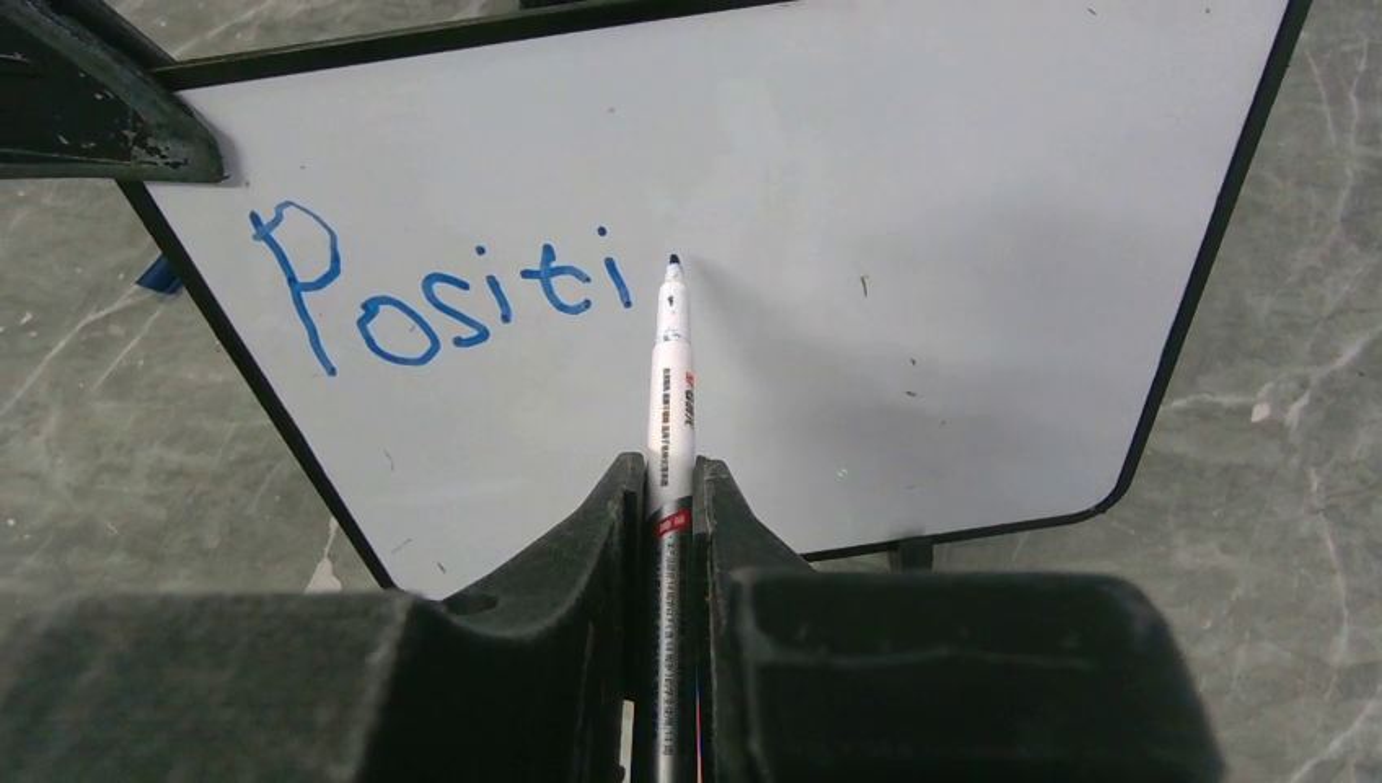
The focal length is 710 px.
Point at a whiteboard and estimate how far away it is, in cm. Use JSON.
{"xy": [918, 172], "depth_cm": 19.0}
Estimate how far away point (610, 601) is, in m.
0.093
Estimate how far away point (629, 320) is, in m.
0.213
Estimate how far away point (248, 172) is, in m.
0.179
